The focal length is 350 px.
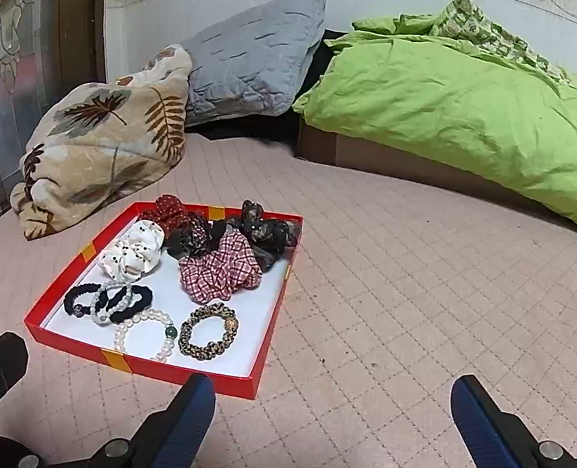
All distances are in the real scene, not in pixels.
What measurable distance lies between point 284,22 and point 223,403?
783 mm

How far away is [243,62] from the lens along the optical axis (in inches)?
27.78

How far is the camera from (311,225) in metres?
0.500

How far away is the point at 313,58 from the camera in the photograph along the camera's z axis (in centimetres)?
75.6

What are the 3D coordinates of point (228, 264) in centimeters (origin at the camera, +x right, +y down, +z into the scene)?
(-6.1, 2.9, 34.6)

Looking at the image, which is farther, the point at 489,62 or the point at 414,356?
the point at 489,62

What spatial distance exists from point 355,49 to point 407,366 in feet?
1.949

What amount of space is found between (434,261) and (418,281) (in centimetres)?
5.5

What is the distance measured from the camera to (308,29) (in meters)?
0.704

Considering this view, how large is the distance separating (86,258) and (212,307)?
0.203 meters

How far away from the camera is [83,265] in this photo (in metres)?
0.384

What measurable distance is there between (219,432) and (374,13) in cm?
100.1

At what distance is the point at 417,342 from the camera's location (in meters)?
0.313

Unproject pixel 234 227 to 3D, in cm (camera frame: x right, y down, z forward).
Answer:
(-6.3, -0.8, 40.2)

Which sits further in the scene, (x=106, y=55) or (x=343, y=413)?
(x=106, y=55)

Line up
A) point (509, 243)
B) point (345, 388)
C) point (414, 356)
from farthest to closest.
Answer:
1. point (509, 243)
2. point (414, 356)
3. point (345, 388)

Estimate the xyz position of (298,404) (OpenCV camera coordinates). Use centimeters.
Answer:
(0.5, 13.6, 25.3)

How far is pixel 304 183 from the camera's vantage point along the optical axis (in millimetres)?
630

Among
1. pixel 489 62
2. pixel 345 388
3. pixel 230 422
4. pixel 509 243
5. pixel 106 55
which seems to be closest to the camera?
pixel 230 422

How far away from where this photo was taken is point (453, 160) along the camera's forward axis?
0.590 metres

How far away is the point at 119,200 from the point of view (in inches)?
22.60

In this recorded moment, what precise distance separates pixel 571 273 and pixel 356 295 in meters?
0.368

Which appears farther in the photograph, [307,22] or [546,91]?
[307,22]
